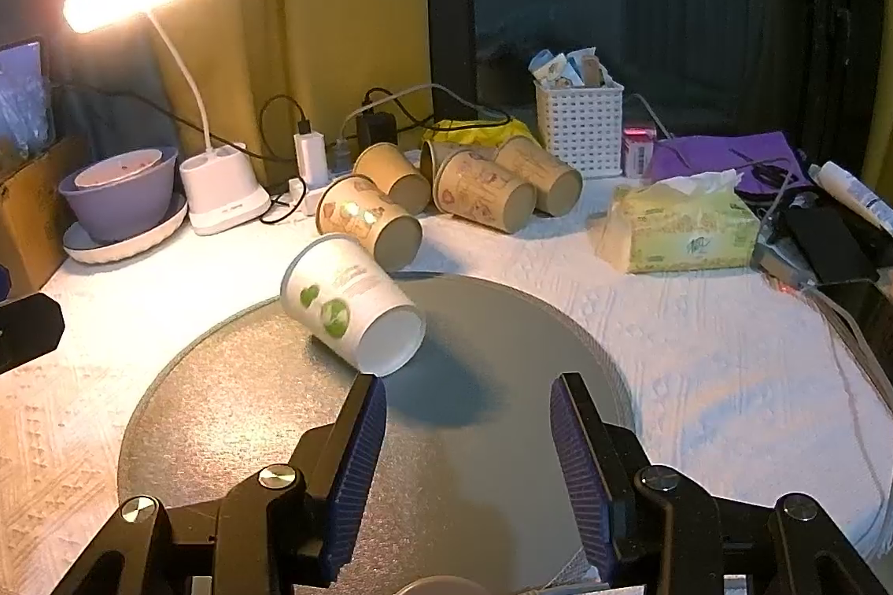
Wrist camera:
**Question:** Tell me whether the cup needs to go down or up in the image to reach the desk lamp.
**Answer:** Up

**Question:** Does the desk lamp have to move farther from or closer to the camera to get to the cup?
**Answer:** Closer

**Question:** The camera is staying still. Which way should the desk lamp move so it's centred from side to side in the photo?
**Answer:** Right

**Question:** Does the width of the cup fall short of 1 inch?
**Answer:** No

